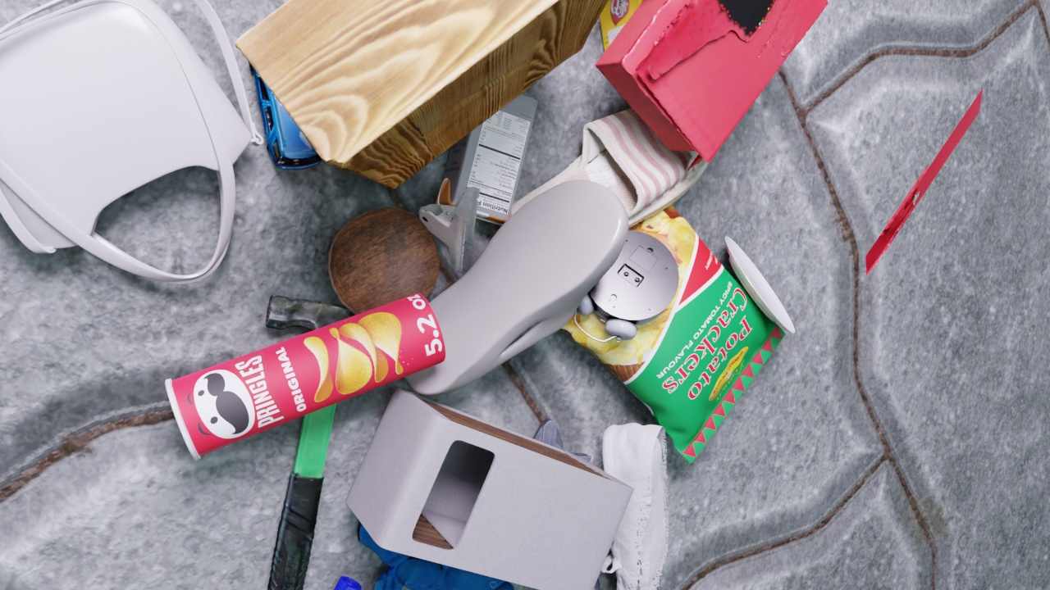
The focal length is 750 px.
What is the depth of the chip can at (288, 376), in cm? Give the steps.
Opposite edges: (176, 422), (441, 330)
True size across the line of sight ≈ 24.0 cm
Apparent size = √((441 − 176)² + (422 − 330)²) = 281 px
Distance = focal length × true size ÷ apparent size = 750 × 24.0 ÷ 281 = 64.1 cm
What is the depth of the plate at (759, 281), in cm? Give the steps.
Opposite edges: (724, 237), (793, 333)
True size across the line of sight ≈ 13.7 cm
Apparent size = √((793 − 724)² + (333 − 237)²) = 118 px
Distance = focal length × true size ÷ apparent size = 750 × 13.7 ÷ 118 = 87.1 cm
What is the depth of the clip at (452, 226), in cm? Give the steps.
Opposite edges: (466, 189), (465, 272)
True size across the line of sight ≈ 7.8 cm
Apparent size = √((466 − 465)² + (272 − 189)²) = 83 px
Distance = focal length × true size ÷ apparent size = 750 × 7.8 ÷ 83 = 70.5 cm
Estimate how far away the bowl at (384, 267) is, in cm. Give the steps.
Opposite edges: (328, 261), (440, 261)
True size across the line of sight ≈ 10.6 cm
Apparent size = 440 − 328 = 112 px
Distance = focal length × true size ÷ apparent size = 750 × 10.6 ÷ 112 = 71.0 cm
